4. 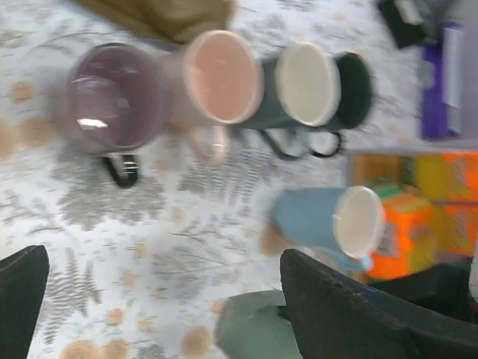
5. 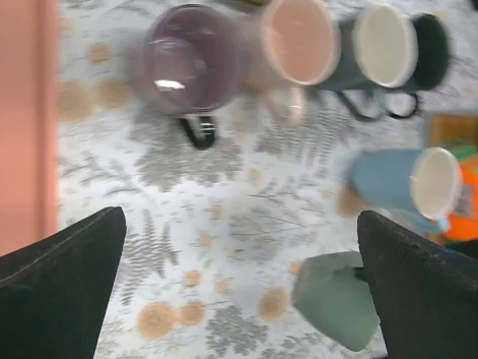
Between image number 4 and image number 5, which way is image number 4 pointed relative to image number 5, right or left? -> Right
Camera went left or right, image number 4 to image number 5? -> Left
